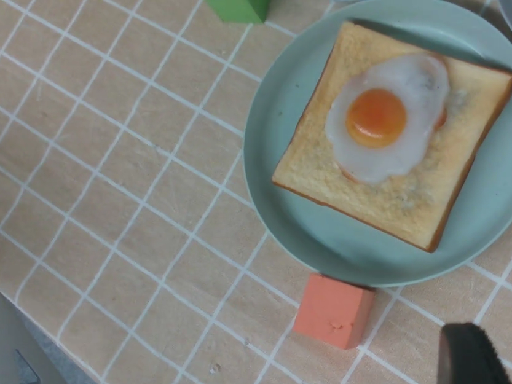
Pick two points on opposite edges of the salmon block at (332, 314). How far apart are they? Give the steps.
Physical size ≈ 3.5 cm
Endpoints: (324, 341), (342, 282)
Size in pixels = √((342 − 324)² + (341 − 282)²) = 62 px
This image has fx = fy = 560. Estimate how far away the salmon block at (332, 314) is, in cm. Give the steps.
Distance = focal length × physical size / size in pixels = 560 × 3.5 / 62 = 31.6 cm
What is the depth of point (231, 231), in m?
0.39
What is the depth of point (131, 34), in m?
0.44
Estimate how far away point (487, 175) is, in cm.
34.4
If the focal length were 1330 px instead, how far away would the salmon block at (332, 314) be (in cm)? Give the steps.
Distance = focal length × physical size / size in pixels = 1330 × 3.5 / 62 = 75.1 cm
